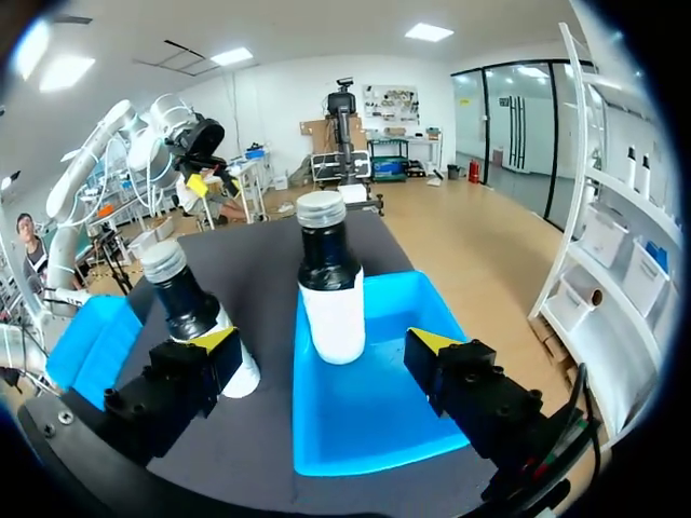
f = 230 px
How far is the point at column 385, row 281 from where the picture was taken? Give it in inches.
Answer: 11.6 in
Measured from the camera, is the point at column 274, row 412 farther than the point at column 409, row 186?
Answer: No
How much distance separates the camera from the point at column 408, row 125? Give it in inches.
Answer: 146.8 in
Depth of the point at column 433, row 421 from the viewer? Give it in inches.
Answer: 6.8 in
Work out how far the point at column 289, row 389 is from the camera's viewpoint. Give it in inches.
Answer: 9.3 in
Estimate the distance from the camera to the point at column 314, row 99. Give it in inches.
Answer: 133.8 in
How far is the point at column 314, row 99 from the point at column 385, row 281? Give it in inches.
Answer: 163.9 in
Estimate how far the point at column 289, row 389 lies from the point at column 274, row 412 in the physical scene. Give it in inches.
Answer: 1.5 in
